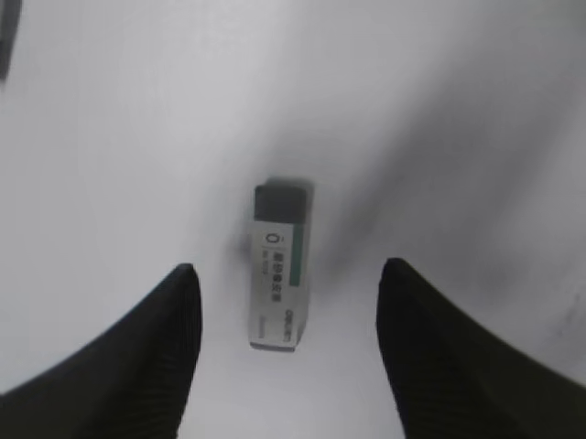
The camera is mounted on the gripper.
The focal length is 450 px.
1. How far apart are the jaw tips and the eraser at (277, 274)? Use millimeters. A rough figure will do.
15 mm
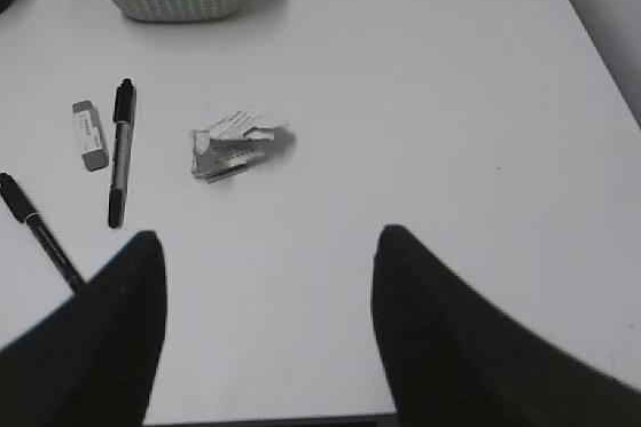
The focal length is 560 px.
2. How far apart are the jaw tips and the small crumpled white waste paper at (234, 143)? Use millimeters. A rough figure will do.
292 mm
